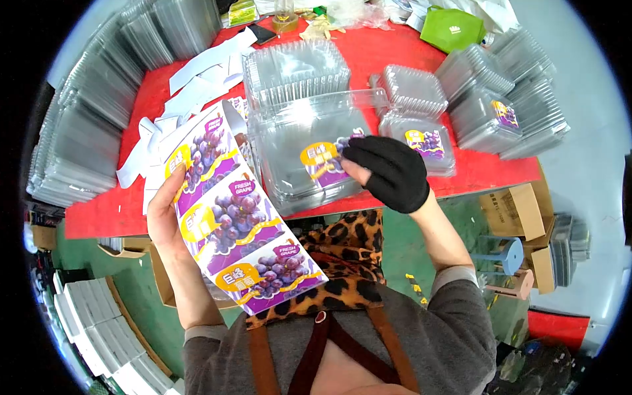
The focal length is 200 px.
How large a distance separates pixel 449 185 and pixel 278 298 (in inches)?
20.21

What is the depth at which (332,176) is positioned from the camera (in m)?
0.258

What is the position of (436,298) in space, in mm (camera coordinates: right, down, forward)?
(199, 170, 264)

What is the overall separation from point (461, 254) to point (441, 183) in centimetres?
23.1

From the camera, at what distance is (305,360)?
0.161m

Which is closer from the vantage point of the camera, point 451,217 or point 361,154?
point 361,154

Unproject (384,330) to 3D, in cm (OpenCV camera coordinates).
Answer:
(7.9, 15.8, 19.3)

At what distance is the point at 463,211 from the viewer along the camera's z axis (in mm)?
1511

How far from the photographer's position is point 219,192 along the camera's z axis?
16.9 cm

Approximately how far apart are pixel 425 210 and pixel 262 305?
0.274m

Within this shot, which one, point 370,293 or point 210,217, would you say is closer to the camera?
point 210,217

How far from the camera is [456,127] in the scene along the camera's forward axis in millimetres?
496

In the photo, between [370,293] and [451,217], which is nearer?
[370,293]

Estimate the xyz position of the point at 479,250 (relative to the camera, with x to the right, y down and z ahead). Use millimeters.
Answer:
(1528, 496, 1394)

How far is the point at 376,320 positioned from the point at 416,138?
1.336 feet

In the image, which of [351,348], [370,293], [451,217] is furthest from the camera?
[451,217]

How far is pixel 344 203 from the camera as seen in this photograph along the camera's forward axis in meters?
0.460

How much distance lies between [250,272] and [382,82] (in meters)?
0.520

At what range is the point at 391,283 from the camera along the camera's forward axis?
1.385 meters

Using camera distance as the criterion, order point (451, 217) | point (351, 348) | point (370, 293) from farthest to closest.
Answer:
point (451, 217) → point (370, 293) → point (351, 348)

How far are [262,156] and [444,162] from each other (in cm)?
42.2

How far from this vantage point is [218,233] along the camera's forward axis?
0.174 metres

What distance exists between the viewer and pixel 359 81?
540 millimetres
